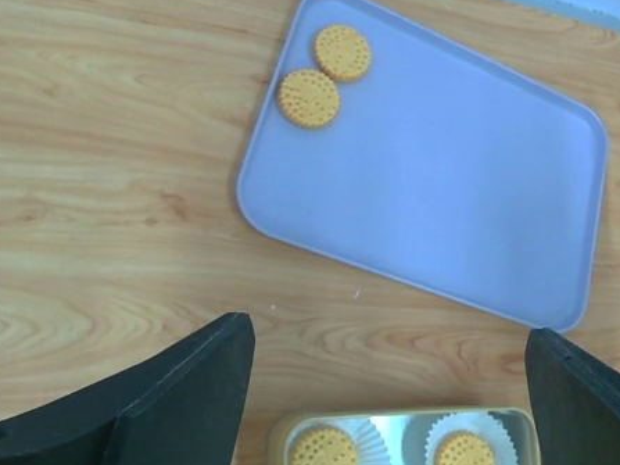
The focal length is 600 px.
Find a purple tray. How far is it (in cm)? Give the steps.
Pixel: (441, 189)
Edges: (267, 99), (598, 212)
Apparent size = √((598 - 267)² + (212 - 99)²) = 350 px
Real size ≈ 31.1 cm
Depth = focal length × real size / apparent size = 600 × 31.1 / 350 = 53.3 cm
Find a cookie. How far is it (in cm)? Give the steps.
Pixel: (340, 43)
Edges: (314, 53), (371, 53)
Apparent size = 371 - 314 = 57 px
Real size ≈ 4.8 cm
Depth = focal length × real size / apparent size = 600 × 4.8 / 57 = 50.5 cm
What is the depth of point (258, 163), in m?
0.446
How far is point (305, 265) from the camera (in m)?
0.446
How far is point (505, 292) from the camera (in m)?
0.501
